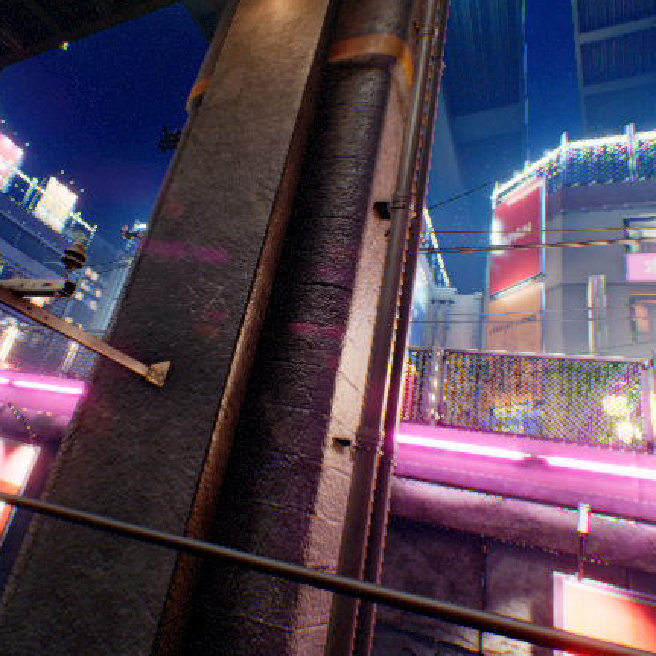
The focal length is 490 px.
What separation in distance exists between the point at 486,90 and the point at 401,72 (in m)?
28.8

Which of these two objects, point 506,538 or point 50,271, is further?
point 50,271

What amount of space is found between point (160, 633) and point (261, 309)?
8.92 feet

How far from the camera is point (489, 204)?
41.1 metres

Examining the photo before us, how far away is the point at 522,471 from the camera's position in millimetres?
6013

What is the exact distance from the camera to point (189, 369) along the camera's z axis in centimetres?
435

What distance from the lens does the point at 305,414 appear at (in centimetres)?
427

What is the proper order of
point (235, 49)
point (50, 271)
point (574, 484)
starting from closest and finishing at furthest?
point (574, 484)
point (235, 49)
point (50, 271)

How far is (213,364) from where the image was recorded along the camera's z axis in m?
4.28

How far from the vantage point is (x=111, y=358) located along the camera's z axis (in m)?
3.79

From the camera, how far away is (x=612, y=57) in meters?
26.6

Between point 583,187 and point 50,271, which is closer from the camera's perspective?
point 583,187

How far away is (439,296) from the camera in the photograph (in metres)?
25.4

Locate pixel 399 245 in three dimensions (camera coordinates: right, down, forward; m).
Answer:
(0.70, -0.86, 5.08)

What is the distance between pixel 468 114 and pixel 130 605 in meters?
34.4

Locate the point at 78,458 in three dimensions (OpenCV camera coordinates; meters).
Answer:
(-2.34, 1.21, 4.36)

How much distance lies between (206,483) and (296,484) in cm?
74

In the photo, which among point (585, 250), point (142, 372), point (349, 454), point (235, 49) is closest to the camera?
point (142, 372)

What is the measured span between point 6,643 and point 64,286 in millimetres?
3172

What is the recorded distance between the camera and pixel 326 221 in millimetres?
5028

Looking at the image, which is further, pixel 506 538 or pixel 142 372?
pixel 506 538

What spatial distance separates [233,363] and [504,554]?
3.47m

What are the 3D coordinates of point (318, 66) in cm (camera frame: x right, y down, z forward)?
(-13, -322, 580)
